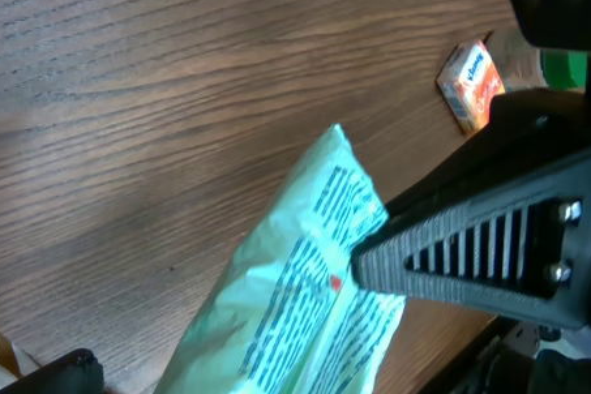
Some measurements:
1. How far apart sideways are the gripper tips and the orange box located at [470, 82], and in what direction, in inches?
Right: 5.7 inches
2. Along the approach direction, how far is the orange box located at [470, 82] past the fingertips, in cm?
32.0 centimeters
